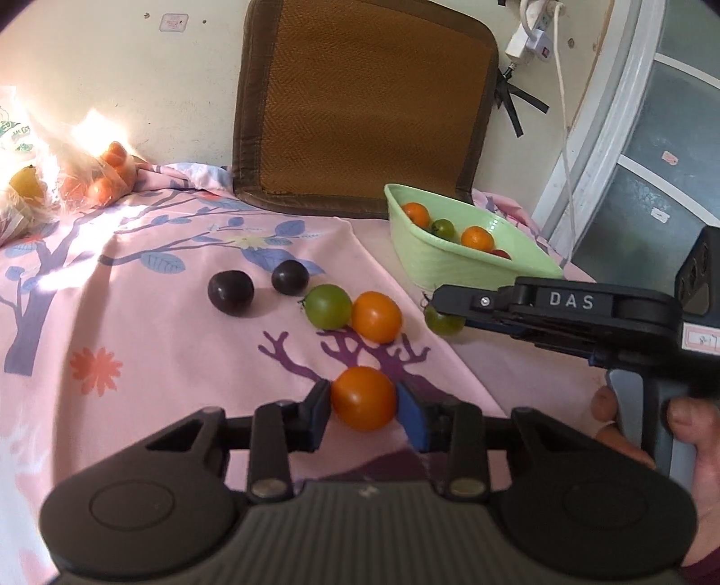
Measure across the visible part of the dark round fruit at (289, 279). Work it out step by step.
Physical size ≈ 2.5 cm
Edges: (279, 292), (301, 264)
Size in pixels = √((301 - 279)² + (292 - 264)²) = 36 px
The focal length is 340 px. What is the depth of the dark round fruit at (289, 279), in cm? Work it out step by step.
Depth = focal length · physical size / size in pixels = 340 · 2.5 / 36 = 23.6 cm
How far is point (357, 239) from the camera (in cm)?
32.6
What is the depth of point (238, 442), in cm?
9.2
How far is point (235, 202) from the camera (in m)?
0.350
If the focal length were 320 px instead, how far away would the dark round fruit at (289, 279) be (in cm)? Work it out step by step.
Depth = focal length · physical size / size in pixels = 320 · 2.5 / 36 = 22.2 cm
